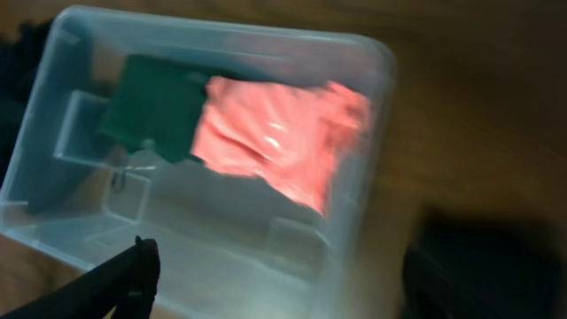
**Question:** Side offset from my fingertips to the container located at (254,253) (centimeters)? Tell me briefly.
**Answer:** From here, 3.6 cm to the left.

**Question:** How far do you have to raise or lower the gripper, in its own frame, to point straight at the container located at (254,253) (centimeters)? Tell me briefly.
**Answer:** Go 20.2 cm down.

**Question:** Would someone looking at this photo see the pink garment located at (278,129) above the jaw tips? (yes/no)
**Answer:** Yes.

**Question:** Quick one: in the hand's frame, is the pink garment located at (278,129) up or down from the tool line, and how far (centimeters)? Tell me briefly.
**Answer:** The gripper should go 3.7 cm down.

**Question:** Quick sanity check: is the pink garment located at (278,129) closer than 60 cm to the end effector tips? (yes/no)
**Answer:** yes

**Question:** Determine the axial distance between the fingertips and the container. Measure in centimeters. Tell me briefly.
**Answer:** About 22.1 cm along the axis.

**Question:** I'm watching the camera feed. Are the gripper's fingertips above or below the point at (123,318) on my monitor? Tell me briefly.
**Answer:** The gripper's fingertips appear above the point at (123,318) in the image.

